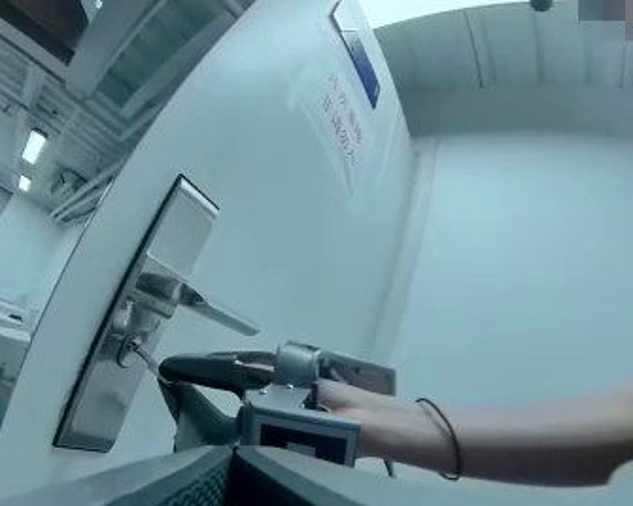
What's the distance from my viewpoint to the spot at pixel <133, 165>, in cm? 25.4 cm
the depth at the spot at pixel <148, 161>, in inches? 10.6 in
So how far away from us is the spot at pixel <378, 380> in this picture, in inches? 8.5 in
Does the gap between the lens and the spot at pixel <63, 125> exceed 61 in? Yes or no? yes
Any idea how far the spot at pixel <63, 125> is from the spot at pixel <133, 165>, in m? 3.304 m
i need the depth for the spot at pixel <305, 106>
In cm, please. 52.4 cm
